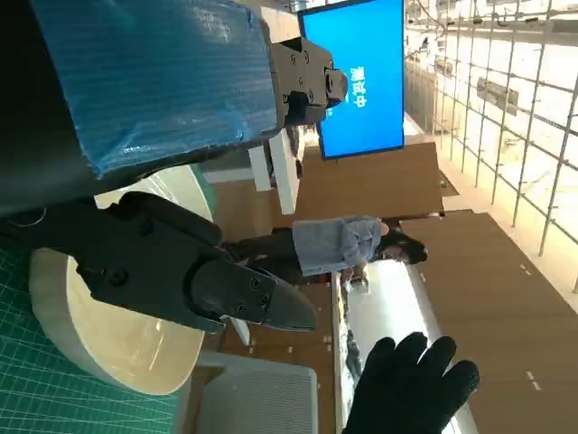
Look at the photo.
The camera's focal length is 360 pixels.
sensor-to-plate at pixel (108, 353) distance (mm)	312
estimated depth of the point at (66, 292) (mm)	225
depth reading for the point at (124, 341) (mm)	337
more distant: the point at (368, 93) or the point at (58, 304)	point at (368, 93)
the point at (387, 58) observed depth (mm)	1260
